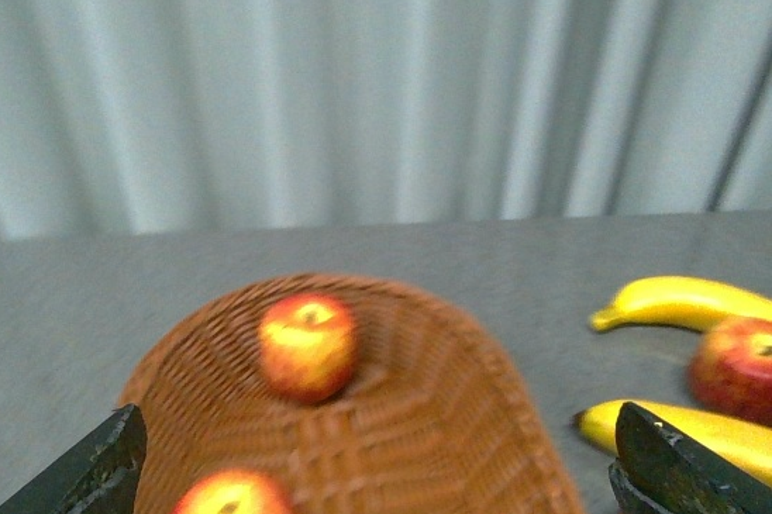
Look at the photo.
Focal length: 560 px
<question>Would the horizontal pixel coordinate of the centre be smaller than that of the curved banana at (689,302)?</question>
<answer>yes</answer>
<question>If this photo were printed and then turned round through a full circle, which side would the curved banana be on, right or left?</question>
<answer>right</answer>
